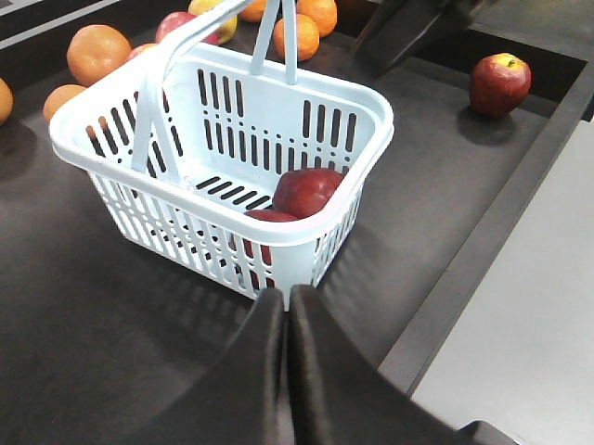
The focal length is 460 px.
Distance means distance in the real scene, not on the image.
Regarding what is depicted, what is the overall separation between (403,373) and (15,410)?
30.7 cm

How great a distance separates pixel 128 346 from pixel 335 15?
617mm

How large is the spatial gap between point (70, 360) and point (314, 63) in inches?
21.92

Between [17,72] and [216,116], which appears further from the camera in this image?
[17,72]

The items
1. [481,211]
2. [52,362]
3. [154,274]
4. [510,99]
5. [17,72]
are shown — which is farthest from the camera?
[17,72]

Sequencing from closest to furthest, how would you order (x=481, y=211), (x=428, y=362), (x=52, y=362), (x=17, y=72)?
(x=428, y=362), (x=52, y=362), (x=481, y=211), (x=17, y=72)

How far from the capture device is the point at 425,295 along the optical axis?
1.446 feet

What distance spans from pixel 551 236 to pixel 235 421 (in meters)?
0.50

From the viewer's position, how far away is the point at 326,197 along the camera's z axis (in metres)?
0.44

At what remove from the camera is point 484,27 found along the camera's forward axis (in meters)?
0.68

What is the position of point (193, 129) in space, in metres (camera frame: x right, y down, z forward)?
(-0.114, -0.088, 0.541)

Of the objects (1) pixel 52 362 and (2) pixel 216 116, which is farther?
(2) pixel 216 116

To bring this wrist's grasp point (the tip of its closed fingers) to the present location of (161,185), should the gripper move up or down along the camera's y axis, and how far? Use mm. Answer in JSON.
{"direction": "up", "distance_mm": 43}

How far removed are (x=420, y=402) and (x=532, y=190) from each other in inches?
8.92

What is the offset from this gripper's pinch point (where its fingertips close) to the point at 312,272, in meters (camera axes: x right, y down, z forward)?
(0.018, 0.028, 0.266)

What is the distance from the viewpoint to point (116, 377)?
15.27 inches

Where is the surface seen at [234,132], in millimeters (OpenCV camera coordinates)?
(-64, -82, 522)

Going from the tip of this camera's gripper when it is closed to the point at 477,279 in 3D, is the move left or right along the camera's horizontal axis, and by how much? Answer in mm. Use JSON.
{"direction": "right", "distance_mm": 152}

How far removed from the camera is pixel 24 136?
2.088 ft

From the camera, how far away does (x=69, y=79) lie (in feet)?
2.38

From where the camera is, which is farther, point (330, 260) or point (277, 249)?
point (330, 260)

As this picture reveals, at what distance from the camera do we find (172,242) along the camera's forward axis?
414mm

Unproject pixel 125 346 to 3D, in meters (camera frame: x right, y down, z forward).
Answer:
(-0.146, 0.126, 0.407)

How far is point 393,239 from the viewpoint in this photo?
48.8 cm

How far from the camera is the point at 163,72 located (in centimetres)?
28.3

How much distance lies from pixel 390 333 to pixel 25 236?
15.72 inches

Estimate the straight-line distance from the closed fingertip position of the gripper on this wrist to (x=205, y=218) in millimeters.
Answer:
216
